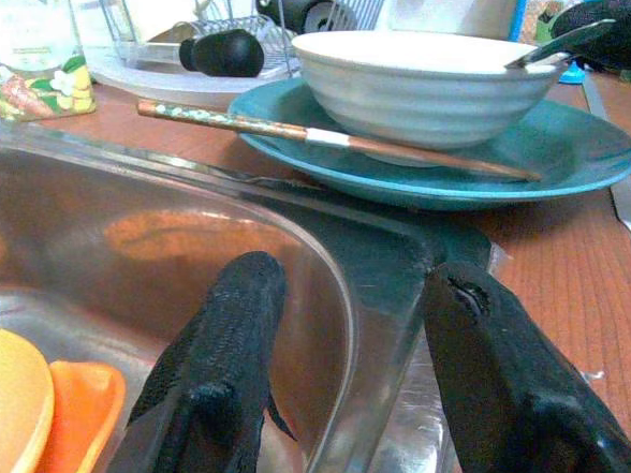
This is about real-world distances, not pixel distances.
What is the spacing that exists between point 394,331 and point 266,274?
79mm

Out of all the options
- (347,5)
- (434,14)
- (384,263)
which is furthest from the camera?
(434,14)

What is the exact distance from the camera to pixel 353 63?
211mm

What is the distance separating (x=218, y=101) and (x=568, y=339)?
1.115 ft

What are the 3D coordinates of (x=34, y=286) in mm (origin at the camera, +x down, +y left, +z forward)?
(42, 232, 355)

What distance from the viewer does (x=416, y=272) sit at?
0.602 ft

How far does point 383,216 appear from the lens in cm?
22.0

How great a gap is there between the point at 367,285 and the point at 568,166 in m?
0.158

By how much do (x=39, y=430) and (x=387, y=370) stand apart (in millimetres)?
205

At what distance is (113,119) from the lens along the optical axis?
1.218ft

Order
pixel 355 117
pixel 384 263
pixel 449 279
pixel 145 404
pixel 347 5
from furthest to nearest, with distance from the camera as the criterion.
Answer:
pixel 347 5, pixel 355 117, pixel 384 263, pixel 449 279, pixel 145 404

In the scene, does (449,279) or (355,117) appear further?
(355,117)

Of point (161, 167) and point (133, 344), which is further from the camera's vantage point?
point (133, 344)

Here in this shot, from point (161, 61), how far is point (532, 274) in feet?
1.328

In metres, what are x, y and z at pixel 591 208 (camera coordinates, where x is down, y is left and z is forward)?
(-0.016, -0.156, 0.244)

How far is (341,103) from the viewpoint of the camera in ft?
0.781

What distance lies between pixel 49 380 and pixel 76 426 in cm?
5.6

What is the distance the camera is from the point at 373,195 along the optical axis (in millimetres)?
200

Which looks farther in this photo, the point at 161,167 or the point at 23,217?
the point at 23,217

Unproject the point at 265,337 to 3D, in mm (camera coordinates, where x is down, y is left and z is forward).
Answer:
(18, 9, 78)

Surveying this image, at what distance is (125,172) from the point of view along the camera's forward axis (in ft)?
0.890

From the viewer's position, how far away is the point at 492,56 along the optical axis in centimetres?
29.8

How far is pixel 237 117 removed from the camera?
0.741 feet
